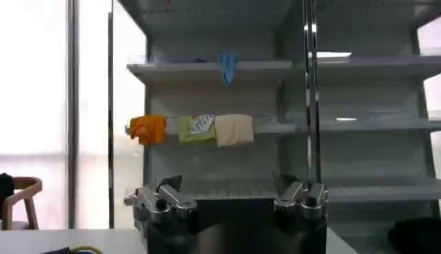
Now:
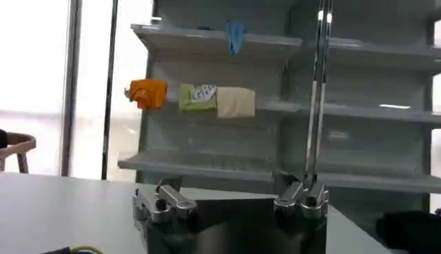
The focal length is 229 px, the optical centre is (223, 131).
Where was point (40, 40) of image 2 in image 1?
[41, 84]
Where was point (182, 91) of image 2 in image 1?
[181, 124]
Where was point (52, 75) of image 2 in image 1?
[54, 116]
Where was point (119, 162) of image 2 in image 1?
[125, 199]
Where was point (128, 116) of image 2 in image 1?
[130, 150]
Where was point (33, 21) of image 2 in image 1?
[34, 68]
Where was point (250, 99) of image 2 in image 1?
[247, 125]
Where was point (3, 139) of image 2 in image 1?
[10, 185]
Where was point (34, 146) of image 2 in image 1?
[41, 189]
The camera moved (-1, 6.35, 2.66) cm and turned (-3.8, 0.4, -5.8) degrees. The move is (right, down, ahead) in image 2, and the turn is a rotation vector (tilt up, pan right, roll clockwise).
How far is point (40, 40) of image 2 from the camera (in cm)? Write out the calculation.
In image 1: (41, 84)
Lens distortion: small
With the camera's turn undone = (41, 84) rotated by (3.8, -0.4, 5.8) degrees = (42, 49)
Parallax in y = 49 - 40 = 9 px, too small to triangulate
Estimated depth: about 178.4 cm
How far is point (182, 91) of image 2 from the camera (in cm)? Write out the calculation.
In image 1: (181, 124)
Lens distortion: small
With the camera's turn undone = (181, 124) rotated by (3.8, -0.4, 5.8) degrees = (181, 104)
Parallax in y = 104 - 91 = 13 px
Pixels from centre = 104 - 131 = -27 px
Depth = (focal length * move down - pixels from centre * move ahead) / parallax = (229 * 6.35 - (-27) * 2.66) / 13 = (1454.15 - (-71.82)) / 13 = 1525.97 / 13 = 117.4 cm
